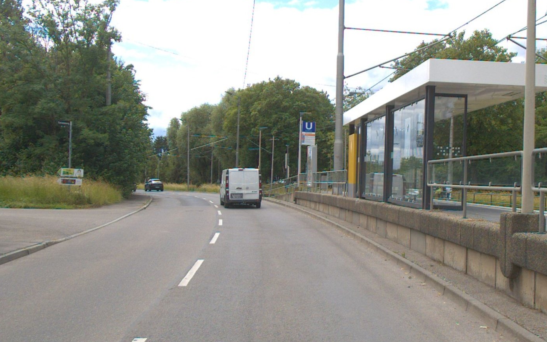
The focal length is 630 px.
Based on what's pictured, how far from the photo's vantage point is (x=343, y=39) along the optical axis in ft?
82.5

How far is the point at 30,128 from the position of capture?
3994 cm

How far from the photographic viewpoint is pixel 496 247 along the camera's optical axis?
7790mm

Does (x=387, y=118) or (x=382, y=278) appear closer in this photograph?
(x=382, y=278)

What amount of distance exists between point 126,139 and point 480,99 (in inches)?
1141

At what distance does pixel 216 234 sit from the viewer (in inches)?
691

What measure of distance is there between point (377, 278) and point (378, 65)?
659 inches

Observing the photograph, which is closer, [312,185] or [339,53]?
[339,53]

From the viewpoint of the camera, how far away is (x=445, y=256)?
10.3 metres

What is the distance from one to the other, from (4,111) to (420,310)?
4004cm

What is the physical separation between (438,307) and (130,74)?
37.6 meters

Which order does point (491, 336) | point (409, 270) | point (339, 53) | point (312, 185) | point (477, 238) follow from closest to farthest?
point (491, 336), point (477, 238), point (409, 270), point (339, 53), point (312, 185)

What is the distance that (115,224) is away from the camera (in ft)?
70.7

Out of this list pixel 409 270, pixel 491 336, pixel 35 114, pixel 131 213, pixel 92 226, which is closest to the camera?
pixel 491 336

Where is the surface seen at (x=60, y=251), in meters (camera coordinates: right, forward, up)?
(-4.49, 13.60, -1.62)

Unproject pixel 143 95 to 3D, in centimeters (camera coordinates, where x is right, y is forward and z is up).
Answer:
(-996, 4934, 554)

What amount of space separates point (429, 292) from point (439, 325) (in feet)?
6.36

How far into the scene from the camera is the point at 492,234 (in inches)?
310

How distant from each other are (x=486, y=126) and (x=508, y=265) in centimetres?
4474

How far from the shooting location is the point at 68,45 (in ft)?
128

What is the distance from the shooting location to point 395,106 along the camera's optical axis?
51.2 feet

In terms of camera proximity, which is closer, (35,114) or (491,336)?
(491,336)

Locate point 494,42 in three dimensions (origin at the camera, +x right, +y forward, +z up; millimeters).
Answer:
(17546, 49229, 9715)
